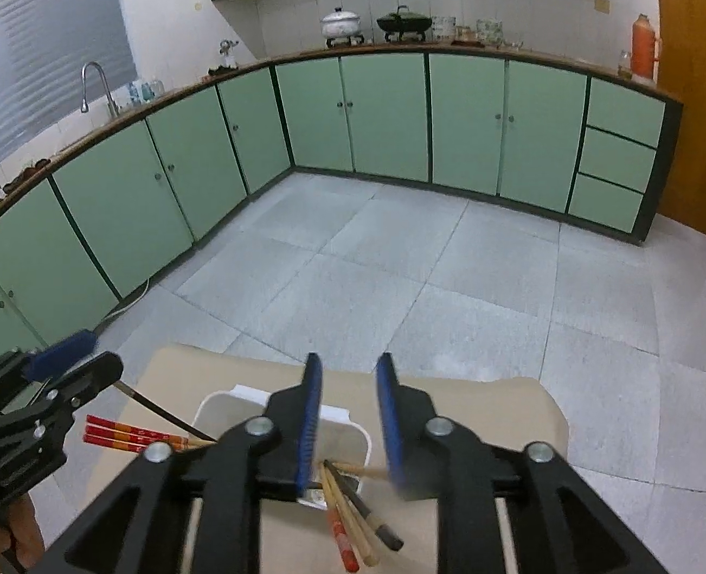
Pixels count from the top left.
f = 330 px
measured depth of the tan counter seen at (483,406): 35.4 centimetres
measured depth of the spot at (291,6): 172.8 centimetres
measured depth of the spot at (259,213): 177.7 centimetres
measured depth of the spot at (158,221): 134.2 centimetres
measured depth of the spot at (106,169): 103.4 centimetres
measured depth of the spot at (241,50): 189.8 centimetres
